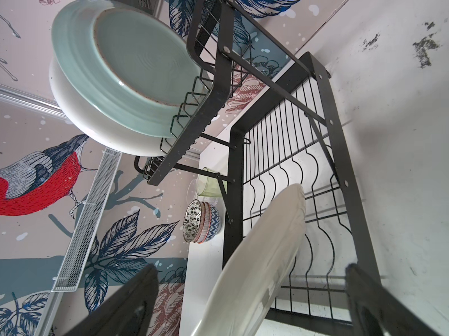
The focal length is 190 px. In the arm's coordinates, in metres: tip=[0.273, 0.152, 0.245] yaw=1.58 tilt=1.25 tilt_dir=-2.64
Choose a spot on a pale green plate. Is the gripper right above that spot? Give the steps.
Pale green plate: at (126, 63)
Spot straight below the gripper: (416, 276)
Error right in the picture ≈ -0.133 m
Error up in the picture ≈ 0.231 m
Picture right, in the arm's axes = (cos(yaw), sin(yaw)) = (cos(1.58), sin(1.58)) = (-0.009, 1.000)
Picture up, in the arm's axes = (-sin(yaw), cos(yaw)) = (-1.000, -0.009)
Move = error right * picture right + error up * picture up = -0.133 * (-0.009, 1.000) + 0.231 * (-1.000, -0.009) = (-0.230, -0.135) m
Goal = tip + move = (0.273, 0.152) + (-0.230, -0.135) = (0.043, 0.017) m
Distance to move = sqrt((-0.230)^2 + (-0.135)^2) = 0.267 m
Lined up (within 0.02 m)? 0.267 >= 0.02, so no
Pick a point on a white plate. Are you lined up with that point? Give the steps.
White plate: at (100, 127)
Spot straight below the gripper: (416, 276)
Error right in the picture ≈ -0.171 m
Error up in the picture ≈ 0.155 m
Picture right, in the arm's axes = (cos(yaw), sin(yaw)) = (cos(1.58), sin(1.58)) = (-0.009, 1.000)
Picture up, in the arm's axes = (-sin(yaw), cos(yaw)) = (-1.000, -0.009)
Move = error right * picture right + error up * picture up = -0.171 * (-0.009, 1.000) + 0.155 * (-1.000, -0.009) = (-0.153, -0.172) m
Goal = tip + move = (0.273, 0.152) + (-0.153, -0.172) = (0.120, -0.020) m
Distance to move = sqrt((-0.153)^2 + (-0.172)^2) = 0.230 m
Lined up (within 0.02 m)? 0.230 >= 0.02, so no
